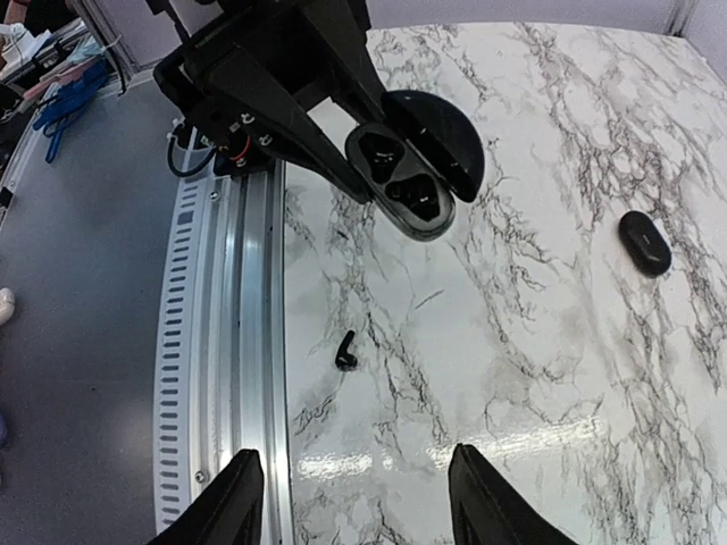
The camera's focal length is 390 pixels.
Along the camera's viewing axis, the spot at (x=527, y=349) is 28.6cm out.
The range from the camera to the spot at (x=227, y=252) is 36.2cm.
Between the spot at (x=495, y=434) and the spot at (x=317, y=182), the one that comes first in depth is the spot at (x=495, y=434).
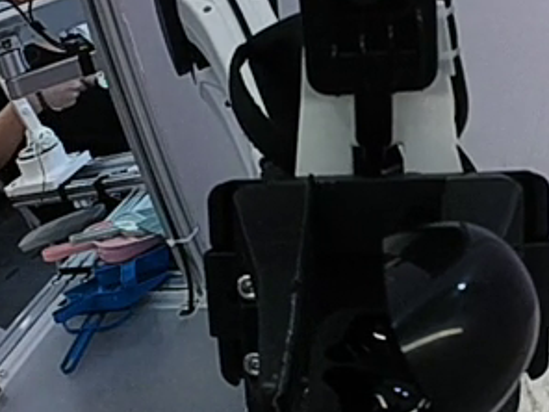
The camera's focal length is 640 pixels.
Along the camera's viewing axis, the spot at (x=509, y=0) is 54.0cm out.
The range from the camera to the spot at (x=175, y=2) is 43.7cm.
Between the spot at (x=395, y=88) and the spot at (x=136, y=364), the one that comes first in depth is the spot at (x=395, y=88).
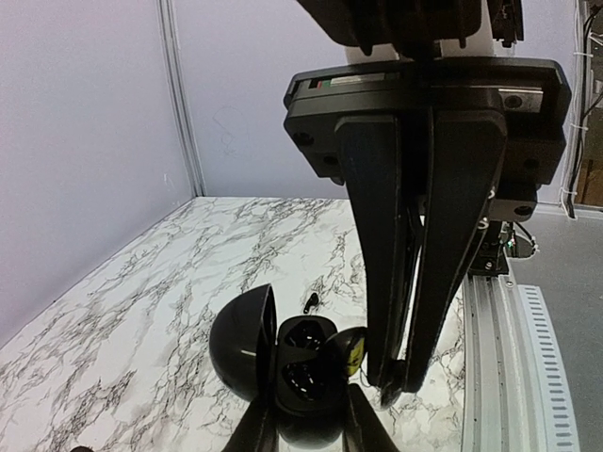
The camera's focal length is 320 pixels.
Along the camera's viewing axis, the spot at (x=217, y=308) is 44.7cm out.
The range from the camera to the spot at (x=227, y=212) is 76.6cm.
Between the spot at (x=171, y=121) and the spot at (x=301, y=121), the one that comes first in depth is the spot at (x=301, y=121).
